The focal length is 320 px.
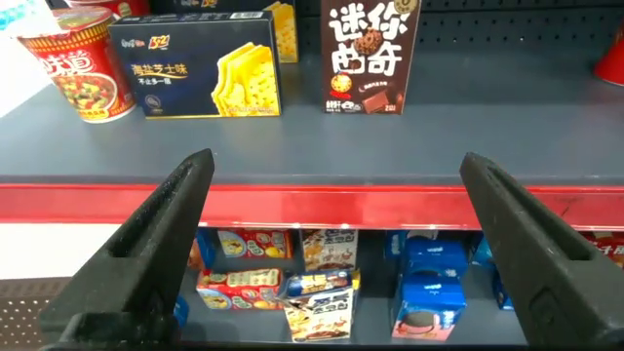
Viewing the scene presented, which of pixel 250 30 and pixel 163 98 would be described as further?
pixel 163 98

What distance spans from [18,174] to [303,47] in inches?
15.23

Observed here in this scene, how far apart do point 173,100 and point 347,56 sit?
0.647ft

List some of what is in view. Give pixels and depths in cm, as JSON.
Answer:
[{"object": "lower-tier boxes", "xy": [321, 293], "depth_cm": 48.4}]

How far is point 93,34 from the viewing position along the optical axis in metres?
0.311

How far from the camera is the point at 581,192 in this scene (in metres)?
0.274

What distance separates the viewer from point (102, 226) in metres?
0.316

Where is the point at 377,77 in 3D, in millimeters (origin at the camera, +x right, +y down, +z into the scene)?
(69, -104, 329)

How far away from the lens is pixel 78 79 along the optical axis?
328mm

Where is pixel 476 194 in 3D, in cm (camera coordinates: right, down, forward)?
(5.8, 0.6, 11.0)

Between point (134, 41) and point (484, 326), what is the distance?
0.706 meters

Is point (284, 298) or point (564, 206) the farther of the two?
point (284, 298)

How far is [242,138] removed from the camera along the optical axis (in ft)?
1.093

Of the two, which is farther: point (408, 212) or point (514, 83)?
point (514, 83)

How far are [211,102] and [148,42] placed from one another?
0.082 metres

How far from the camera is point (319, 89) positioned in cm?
40.8

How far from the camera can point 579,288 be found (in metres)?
0.067

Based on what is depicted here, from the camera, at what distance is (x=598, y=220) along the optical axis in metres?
0.280
